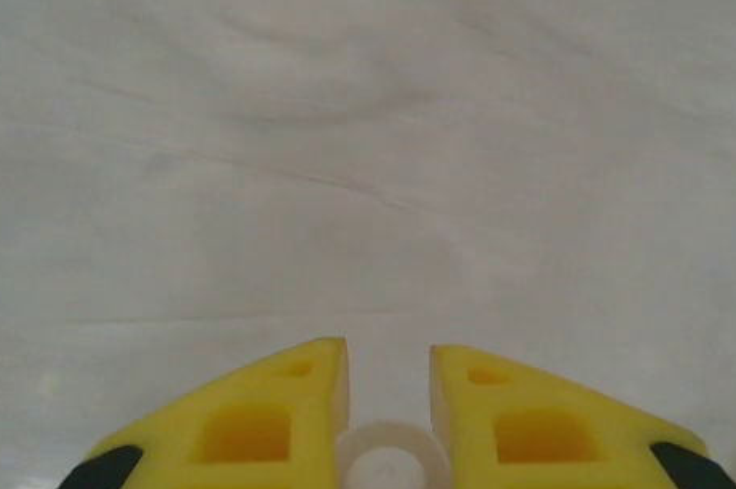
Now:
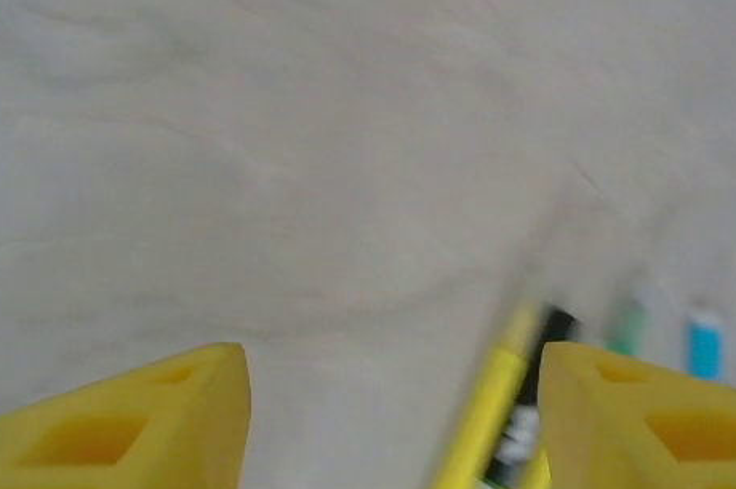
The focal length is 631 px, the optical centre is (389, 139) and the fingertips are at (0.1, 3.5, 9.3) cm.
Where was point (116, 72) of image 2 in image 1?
[309, 111]
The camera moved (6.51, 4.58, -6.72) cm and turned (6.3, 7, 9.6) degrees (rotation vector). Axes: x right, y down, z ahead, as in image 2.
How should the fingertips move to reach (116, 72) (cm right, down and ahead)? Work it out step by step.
In image 1: (309, 111)
Lens distortion: small
Without the rotation = (309, 111) rotated by (-6.3, -7, -9.6) degrees = (231, 201)
Disparity in y = 201 − 72 = 129 px
Pixels from centre = 201 − 139 = 62 px
Depth = (focal length × move down − pixels from centre × move ahead) / disparity = (631 × 4.58 − 62 × (-6.72)) / 129 = (2889.98 − (-416.64)) / 129 = 3306.62 / 129 = 25.6 cm
Right of the camera = (x − centre x) × depth / focal length = (116 − 389) × 25.6 / 631 = -11.1 cm
Down from the camera = (y − centre y) × depth / focal length = (72 − 139) × 25.6 / 631 = -2.7 cm
Offset = (right, down, depth) − fingertips = (-11.1, -2.7, 25.6) − (0.1, 3.5, 9.3) = (-11.2, -6.2, 16.3) cm
Would closing now pinch that exact spot? no
